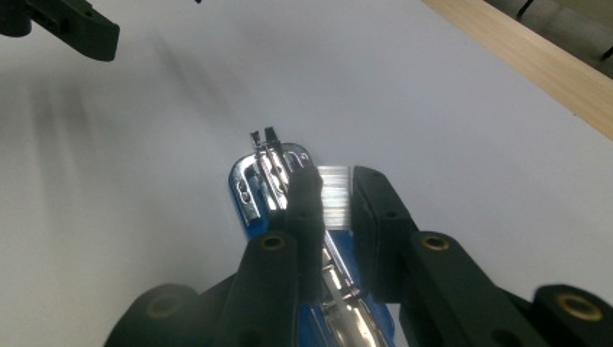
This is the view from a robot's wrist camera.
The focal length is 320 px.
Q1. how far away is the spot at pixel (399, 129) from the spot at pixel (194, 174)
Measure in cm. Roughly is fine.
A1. Roughly 15 cm.

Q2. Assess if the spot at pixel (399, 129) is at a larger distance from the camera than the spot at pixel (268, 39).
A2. No.

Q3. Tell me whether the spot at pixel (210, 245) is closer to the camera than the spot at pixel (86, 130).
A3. Yes.

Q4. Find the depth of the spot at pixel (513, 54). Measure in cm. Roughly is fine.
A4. Roughly 32 cm.

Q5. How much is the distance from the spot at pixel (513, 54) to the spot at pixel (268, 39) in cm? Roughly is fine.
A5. Roughly 25 cm.

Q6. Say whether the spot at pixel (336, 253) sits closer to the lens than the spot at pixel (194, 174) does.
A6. Yes.

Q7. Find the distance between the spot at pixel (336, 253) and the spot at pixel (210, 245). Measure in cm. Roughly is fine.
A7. Roughly 8 cm.

